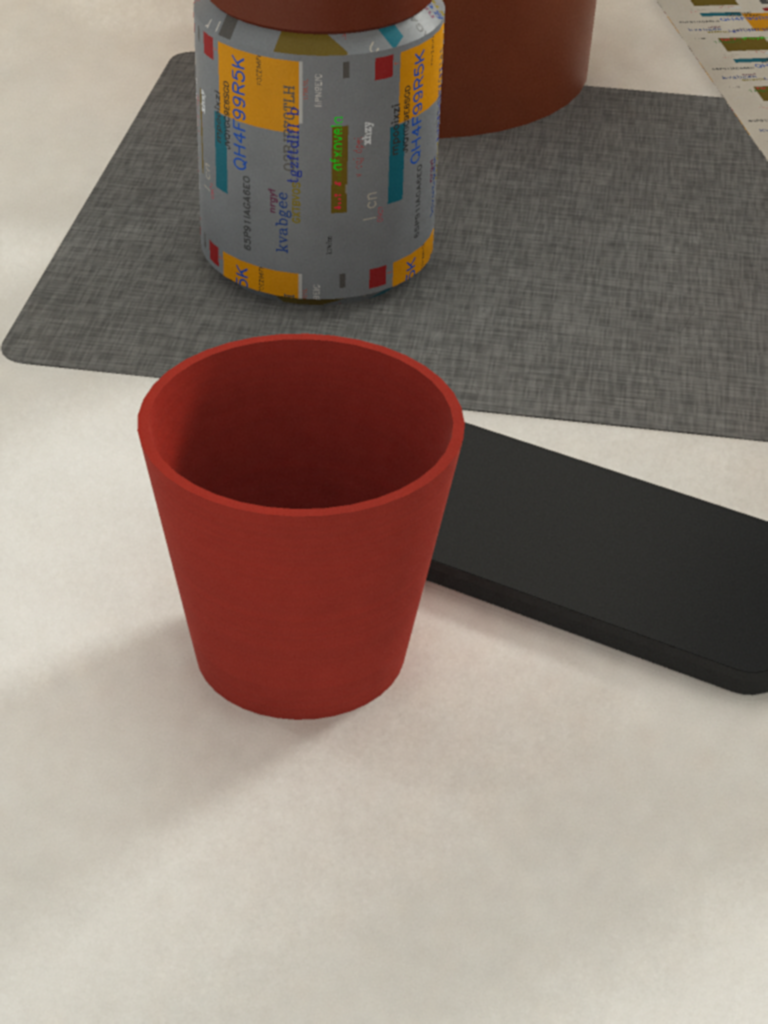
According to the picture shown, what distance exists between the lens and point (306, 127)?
2.138ft

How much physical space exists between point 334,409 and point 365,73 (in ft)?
0.516

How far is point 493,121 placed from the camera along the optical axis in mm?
818

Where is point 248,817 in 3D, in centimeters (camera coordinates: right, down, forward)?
(-3.5, 7.9, 49.3)

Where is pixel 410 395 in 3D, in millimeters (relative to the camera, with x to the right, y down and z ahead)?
(7, -32, 525)

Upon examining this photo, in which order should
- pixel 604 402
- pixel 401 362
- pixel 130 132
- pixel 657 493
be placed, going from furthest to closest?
pixel 130 132
pixel 604 402
pixel 657 493
pixel 401 362

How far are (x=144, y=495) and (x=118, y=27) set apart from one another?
0.377 metres

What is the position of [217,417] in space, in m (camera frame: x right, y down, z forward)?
(-0.046, -0.026, 0.532)

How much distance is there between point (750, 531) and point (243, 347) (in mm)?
169

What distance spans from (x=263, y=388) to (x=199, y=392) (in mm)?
20

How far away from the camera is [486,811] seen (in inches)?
19.56

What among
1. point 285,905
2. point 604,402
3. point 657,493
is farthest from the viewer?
point 604,402

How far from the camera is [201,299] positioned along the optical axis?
0.701 metres

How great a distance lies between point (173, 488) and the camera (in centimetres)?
47.8

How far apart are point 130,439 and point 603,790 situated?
0.212 metres

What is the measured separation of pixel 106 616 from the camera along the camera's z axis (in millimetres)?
556

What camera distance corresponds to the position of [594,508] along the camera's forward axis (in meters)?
0.591

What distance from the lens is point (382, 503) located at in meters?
0.471

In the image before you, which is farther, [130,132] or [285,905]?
[130,132]

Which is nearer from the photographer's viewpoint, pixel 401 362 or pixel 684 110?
pixel 401 362

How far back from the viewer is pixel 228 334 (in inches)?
26.84

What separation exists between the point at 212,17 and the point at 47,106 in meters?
0.199
